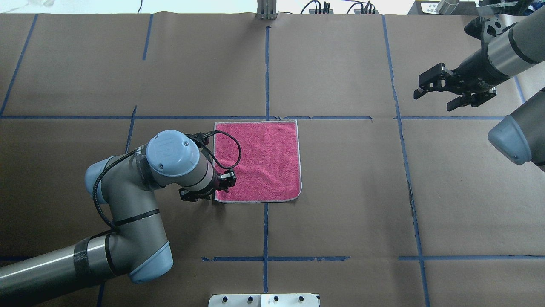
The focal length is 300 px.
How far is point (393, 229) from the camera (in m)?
0.786
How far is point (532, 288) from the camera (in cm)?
73.7
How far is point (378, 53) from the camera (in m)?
0.983
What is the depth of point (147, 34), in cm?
99.8
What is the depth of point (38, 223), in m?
0.778
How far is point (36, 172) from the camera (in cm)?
82.6
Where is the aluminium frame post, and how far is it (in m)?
(266, 10), 0.992 m
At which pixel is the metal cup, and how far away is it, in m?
(444, 7), 1.079 m
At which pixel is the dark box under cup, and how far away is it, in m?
(439, 7), 1.088 m
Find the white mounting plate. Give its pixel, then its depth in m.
(290, 300), 0.710 m
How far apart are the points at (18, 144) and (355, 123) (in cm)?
98.3
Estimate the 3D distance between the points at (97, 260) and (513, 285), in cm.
92.9
